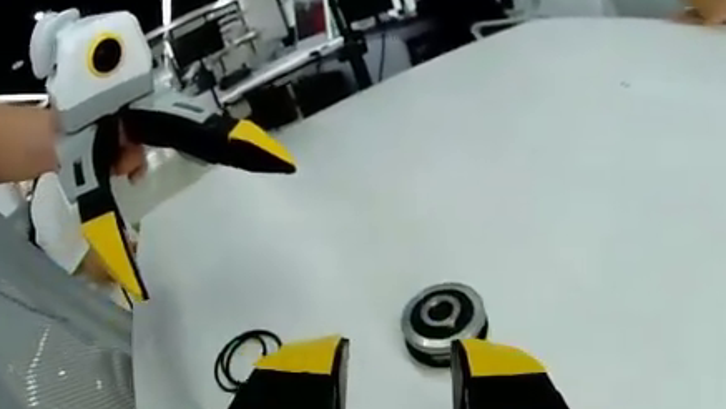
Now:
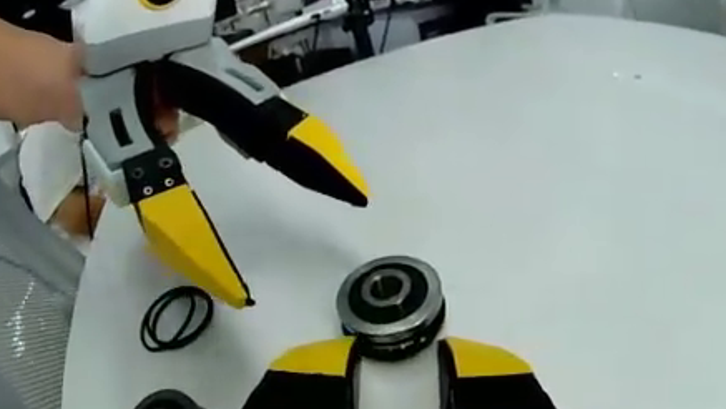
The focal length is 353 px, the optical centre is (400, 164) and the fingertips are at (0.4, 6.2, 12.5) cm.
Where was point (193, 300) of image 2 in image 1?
[262, 341]
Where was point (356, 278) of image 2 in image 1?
[415, 304]
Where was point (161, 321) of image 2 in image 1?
[234, 363]
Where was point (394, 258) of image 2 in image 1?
[443, 285]
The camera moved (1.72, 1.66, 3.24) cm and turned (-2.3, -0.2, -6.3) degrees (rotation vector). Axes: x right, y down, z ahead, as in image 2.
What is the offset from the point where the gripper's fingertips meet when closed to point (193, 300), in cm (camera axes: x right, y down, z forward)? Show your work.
Match in image 1: (262, 341)
Lens distortion: too large to triangulate
Estimated depth ~ 16.0 cm
Right of the camera ~ -11.4 cm
Down from the camera ~ 7.5 cm
From the fingertips = (right, down, depth) - fingertips = (-11.4, 7.5, 16.0) - (0.4, 6.2, 12.5) = (-11.8, 1.3, 3.5) cm
If I closed now, would that point be between the fingertips? no
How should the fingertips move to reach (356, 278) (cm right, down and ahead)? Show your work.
Match in image 1: (415, 304)
Lens distortion: small
Without the rotation = (415, 304) rotated by (2.3, 0.2, 6.3) degrees = (402, 289)
Disparity in x = 402 - 356 = 46 px
Pixels from centre = 402 - 400 = 2 px
Depth = (focal length * move right - pixels from centre * move ahead) / disparity = (353 * 1.72 - 2 * 3.24) / 46 = (607.16 - 6.48) / 46 = 600.68 / 46 = 13.1 cm
Right of the camera ~ -1.7 cm
Down from the camera ~ 4.4 cm
From the fingertips = (right, down, depth) - fingertips = (-1.7, 4.4, 13.1) - (0.4, 6.2, 12.5) = (-2.1, -1.8, 0.6) cm
If I closed now, would that point be between the fingertips? maybe
